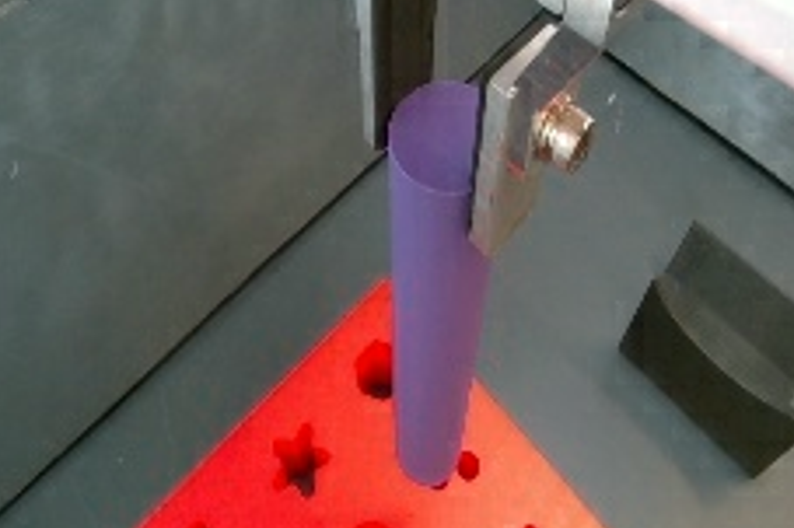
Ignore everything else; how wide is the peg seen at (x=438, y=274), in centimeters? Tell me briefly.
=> The peg seen at (x=438, y=274) measures 2.9 centimeters across.
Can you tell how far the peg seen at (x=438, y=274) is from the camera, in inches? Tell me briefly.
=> The peg seen at (x=438, y=274) has a depth from the camera of 6.4 inches.
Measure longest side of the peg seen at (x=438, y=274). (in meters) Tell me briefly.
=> At its longest, the peg seen at (x=438, y=274) measures roughly 0.157 meters.
